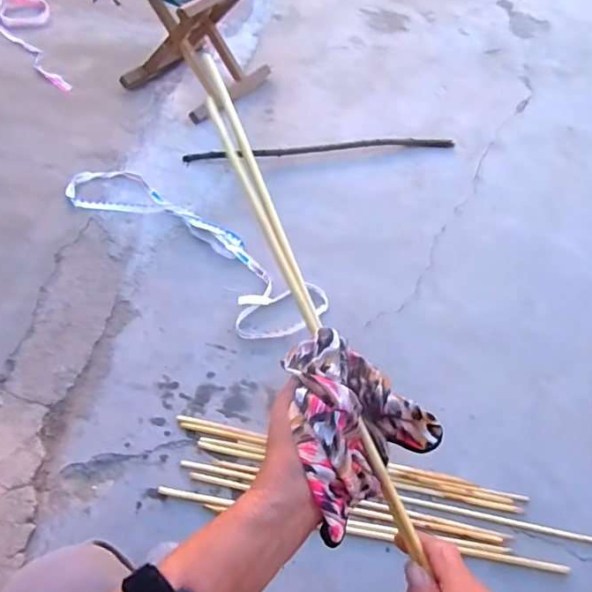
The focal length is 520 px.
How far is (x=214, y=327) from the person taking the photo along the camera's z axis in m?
0.929

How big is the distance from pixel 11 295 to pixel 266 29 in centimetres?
107.9

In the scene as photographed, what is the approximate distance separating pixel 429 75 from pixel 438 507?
1162 mm

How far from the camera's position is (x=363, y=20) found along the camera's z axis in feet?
5.380

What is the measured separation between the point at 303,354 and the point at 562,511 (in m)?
0.623

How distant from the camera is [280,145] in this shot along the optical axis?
1222mm

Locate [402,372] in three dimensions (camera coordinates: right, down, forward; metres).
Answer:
(0.187, 0.137, 0.907)

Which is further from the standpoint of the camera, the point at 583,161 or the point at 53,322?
the point at 583,161

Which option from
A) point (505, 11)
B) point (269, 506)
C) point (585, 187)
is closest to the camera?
point (269, 506)

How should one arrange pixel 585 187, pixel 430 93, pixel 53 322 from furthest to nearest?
pixel 430 93
pixel 585 187
pixel 53 322

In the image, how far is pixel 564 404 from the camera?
87.7cm

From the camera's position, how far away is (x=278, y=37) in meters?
1.541

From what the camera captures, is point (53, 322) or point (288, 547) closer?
point (288, 547)

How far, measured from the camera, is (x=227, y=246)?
40.75 inches

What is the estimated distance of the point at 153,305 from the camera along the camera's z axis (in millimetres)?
960

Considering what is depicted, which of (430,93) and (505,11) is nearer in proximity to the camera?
(430,93)

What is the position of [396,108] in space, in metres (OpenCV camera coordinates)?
(0.254, -0.472, 1.353)

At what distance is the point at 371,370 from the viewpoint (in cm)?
39.3

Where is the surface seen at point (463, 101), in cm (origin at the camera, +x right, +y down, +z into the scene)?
(43.6, -50.3, 139.5)

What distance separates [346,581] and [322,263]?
589 mm

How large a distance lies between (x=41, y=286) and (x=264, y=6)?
116.2 cm

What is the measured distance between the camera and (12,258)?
1.013 metres

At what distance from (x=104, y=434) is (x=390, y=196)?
763mm
